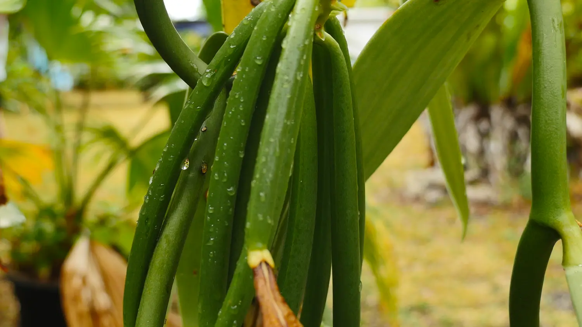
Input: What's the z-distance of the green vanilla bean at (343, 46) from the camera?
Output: 305 millimeters
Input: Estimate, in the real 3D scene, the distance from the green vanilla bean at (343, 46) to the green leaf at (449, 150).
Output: 104 millimeters
